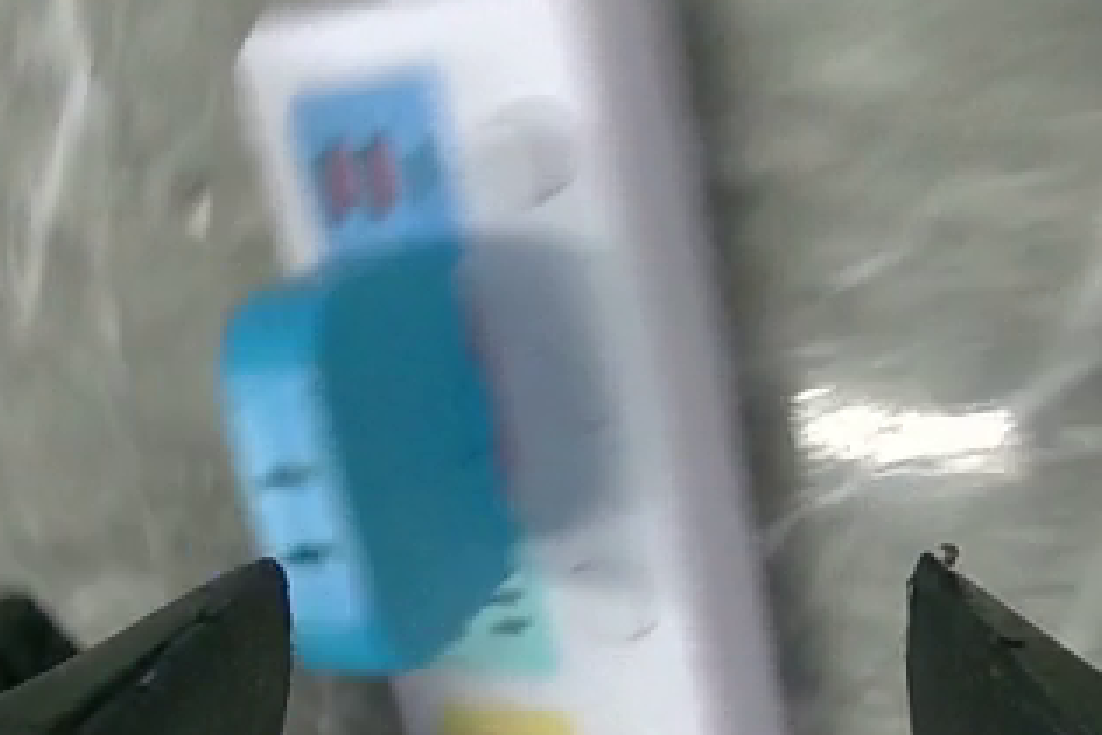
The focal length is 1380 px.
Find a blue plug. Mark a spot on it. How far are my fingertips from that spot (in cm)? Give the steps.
Where the fingertips would meet: pixel (589, 595), depth ≈ 14.9 cm
Blue plug: pixel (358, 414), depth ≈ 22.8 cm
Forward = object depth − fingertip depth = 22.8 − 14.9 = 7.9 cm
Right of the fingertips ≈ -4.1 cm
Down from the fingertips ≈ -2.0 cm
Total distance = √(forward² + right² + down²) = √(7.9² + (-4.1)² + (-2.0)²) = 9.1 cm
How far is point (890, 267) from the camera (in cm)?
24.4
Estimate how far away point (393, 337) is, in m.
0.235
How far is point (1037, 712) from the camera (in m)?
0.100
